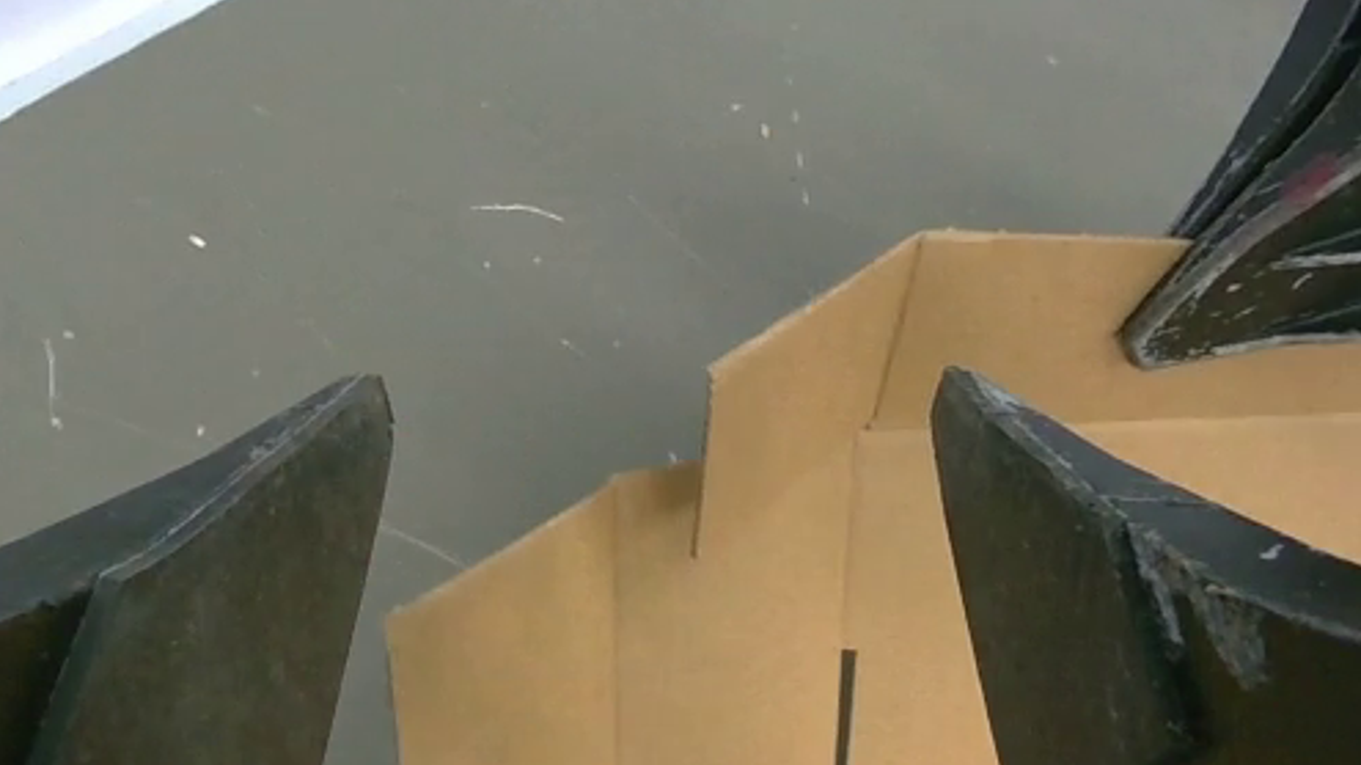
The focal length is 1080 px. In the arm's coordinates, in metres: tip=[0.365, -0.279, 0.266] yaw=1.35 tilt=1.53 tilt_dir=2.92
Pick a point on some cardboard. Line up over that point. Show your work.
Cardboard: pixel (699, 703)
Where the gripper would land: (632, 648)
Error right in the picture ≈ 0.016 m
Error up in the picture ≈ -0.004 m
Picture right, in the arm's axes = (cos(yaw), sin(yaw)) = (cos(1.35), sin(1.35)) = (0.219, 0.976)
Picture up, in the arm's axes = (-sin(yaw), cos(yaw)) = (-0.976, 0.219)
Move = error right × picture right + error up × picture up = 0.016 × (0.219, 0.976) + (-0.004) × (-0.976, 0.219) = (0.007, 0.015) m
New position = tip + move = (0.365, -0.279) + (0.007, 0.015) = (0.372, -0.264) m
Distance to move = √(0.007² + 0.015²) = 0.017 m
Lined up already (within 0.02 m)? 0.017 < 0.02, so yes
